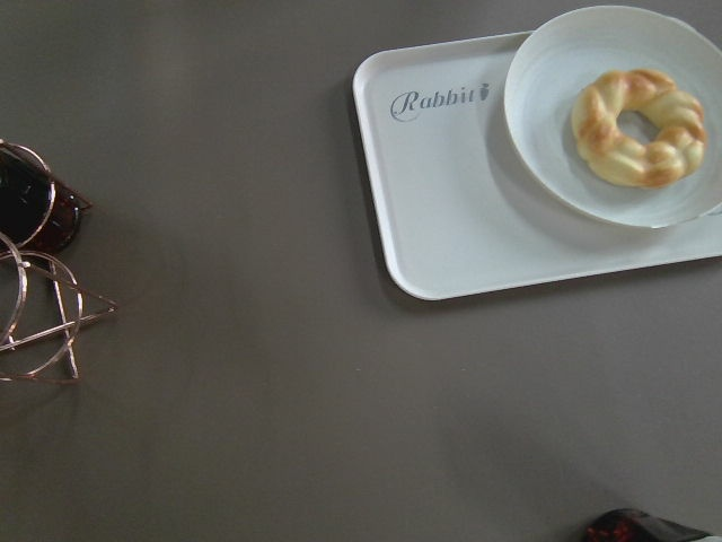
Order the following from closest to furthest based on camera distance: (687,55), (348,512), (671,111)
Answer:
(348,512), (671,111), (687,55)

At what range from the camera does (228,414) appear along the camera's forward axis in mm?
385

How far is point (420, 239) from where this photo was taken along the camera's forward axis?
416 millimetres

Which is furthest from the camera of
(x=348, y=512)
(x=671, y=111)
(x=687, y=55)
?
(x=687, y=55)

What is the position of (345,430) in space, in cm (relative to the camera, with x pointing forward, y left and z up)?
(38.1, 1.2, -11.4)

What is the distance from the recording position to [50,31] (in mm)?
474

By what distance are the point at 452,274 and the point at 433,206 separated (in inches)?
2.32

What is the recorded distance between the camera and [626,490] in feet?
1.21

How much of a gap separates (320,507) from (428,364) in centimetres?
12.7

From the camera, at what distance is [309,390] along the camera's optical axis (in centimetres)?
38.9

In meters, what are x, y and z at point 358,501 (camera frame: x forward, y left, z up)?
(0.369, 0.002, -0.160)

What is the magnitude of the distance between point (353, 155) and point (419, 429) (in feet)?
0.74

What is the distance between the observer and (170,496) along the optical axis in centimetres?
37.1

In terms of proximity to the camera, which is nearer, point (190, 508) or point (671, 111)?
point (190, 508)

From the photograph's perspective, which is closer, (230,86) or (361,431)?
(361,431)

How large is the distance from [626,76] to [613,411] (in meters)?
0.26

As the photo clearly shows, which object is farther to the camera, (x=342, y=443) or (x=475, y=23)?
(x=475, y=23)

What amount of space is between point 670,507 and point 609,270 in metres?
0.17

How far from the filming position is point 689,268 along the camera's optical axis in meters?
0.41

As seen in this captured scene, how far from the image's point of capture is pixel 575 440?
0.38 m

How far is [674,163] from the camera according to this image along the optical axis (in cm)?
39.8

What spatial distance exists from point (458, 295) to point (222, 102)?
0.26 meters

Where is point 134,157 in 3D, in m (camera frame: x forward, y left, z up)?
(0.441, 0.191, 0.098)
